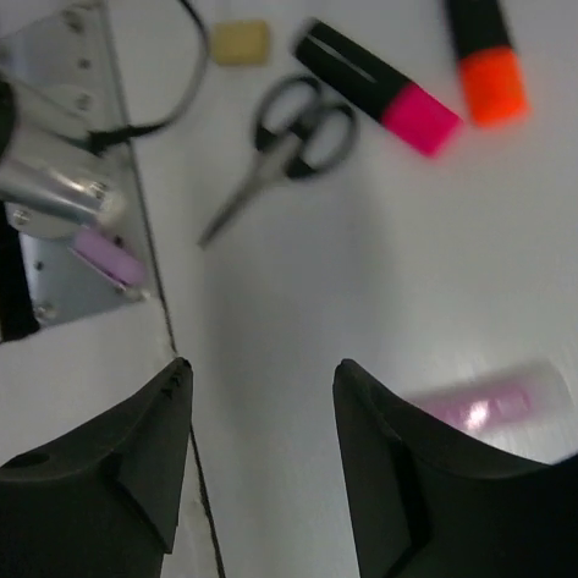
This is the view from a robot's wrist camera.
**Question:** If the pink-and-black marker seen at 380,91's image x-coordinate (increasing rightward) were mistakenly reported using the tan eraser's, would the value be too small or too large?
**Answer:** too small

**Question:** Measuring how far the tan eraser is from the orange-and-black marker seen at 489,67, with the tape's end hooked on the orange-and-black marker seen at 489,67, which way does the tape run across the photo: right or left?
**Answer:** left

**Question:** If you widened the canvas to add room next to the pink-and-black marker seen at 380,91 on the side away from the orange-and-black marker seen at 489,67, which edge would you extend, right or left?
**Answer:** left

